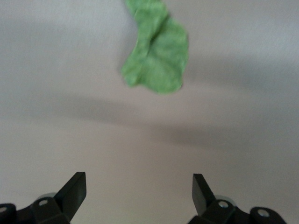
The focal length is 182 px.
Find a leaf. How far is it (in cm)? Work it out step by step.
Pixel: (158, 53)
Opposite edges: (135, 45), (188, 47)
Apparent size = √((188 - 135)² + (47 - 45)²) = 53 px
Real size ≈ 6.5 cm
Distance = focal length · real size / apparent size = 182 · 6.5 / 53 = 22.3 cm
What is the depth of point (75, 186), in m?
0.129
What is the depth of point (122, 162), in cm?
31.1
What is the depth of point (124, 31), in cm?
23.3
